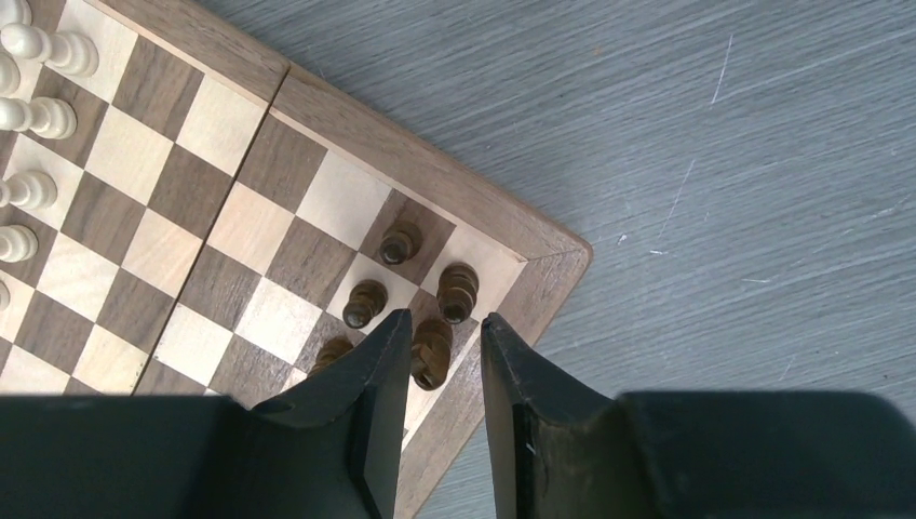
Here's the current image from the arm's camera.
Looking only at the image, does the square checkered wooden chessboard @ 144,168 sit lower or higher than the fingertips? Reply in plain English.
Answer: The square checkered wooden chessboard @ 144,168 is higher in the image.
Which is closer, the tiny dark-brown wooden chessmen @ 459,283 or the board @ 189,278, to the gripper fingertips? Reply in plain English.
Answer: the tiny dark-brown wooden chessmen
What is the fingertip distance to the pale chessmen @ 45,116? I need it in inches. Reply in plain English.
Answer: 7.0 inches.
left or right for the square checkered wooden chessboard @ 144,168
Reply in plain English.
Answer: Left, that's it.
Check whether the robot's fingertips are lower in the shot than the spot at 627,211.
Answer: Yes.
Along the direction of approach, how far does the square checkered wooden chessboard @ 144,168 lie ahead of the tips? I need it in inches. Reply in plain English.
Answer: Close to 2.9 inches.
